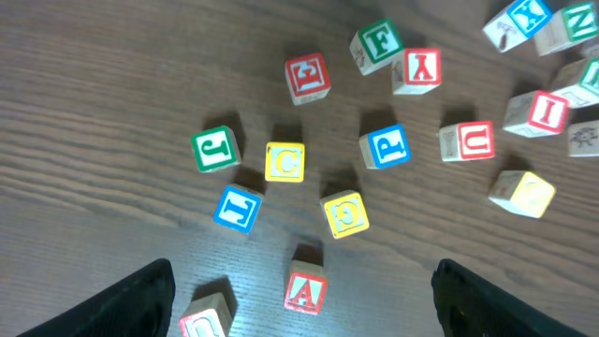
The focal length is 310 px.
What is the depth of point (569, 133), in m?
0.281
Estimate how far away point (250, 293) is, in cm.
26.6
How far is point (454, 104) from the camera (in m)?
0.276
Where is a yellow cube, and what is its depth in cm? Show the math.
Pixel: (343, 210)
Edges: (338, 193), (352, 234)
Size in the image = sqrt((352 - 338)**2 + (234 - 193)**2) = 43 px
Actual size ~ 3.4 cm
Depth = focal length * actual size / size in the image = 310 * 3.4 / 43 = 24.5 cm
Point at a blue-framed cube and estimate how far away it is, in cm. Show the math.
Pixel: (384, 144)
Edges: (362, 155), (407, 141)
Size in the image = sqrt((407 - 362)**2 + (155 - 141)**2) = 47 px
Actual size ~ 3.7 cm
Depth = focal length * actual size / size in the image = 310 * 3.7 / 47 = 24.4 cm
